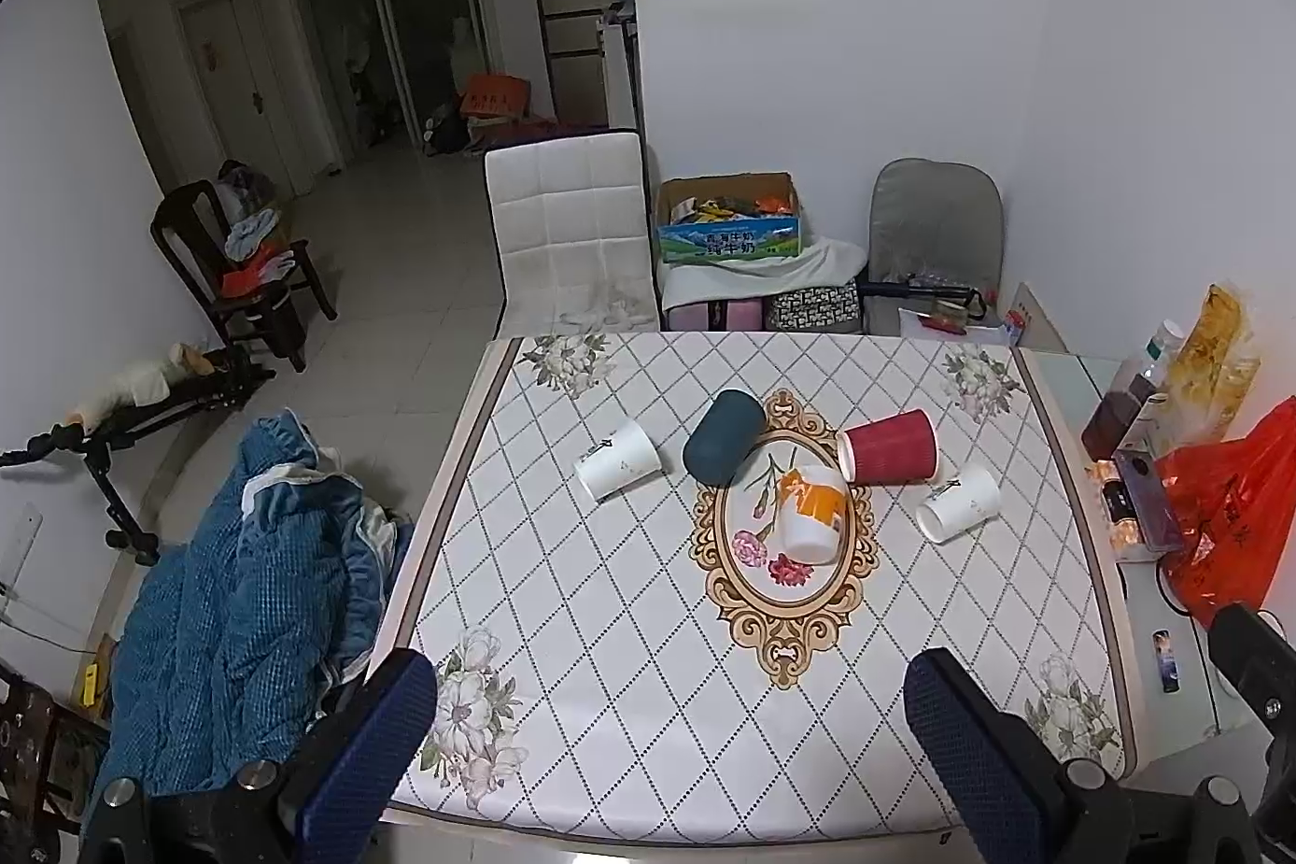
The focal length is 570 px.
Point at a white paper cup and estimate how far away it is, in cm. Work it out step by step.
Position in the image: (617, 460)
Edge pixels: (588, 492), (653, 442)
Span in pixels = sqrt((653 - 588)^2 + (492 - 442)^2) = 82 px
Physical span ≈ 9.7 cm
Distance from the camera = focal length * physical span / span in pixels = 570 * 9.7 / 82 = 67.4 cm
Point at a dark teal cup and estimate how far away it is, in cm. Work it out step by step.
Position in the image: (723, 437)
Edge pixels: (696, 481), (753, 396)
Span in pixels = sqrt((753 - 696)^2 + (481 - 396)^2) = 102 px
Physical span ≈ 12.7 cm
Distance from the camera = focal length * physical span / span in pixels = 570 * 12.7 / 102 = 71.0 cm
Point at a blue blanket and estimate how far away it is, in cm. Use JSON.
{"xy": [232, 597], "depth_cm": 87.2}
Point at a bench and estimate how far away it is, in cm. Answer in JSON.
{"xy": [625, 746], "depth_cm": 51.8}
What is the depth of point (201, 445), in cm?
185.6
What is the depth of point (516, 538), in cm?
67.5
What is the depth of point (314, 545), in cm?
95.2
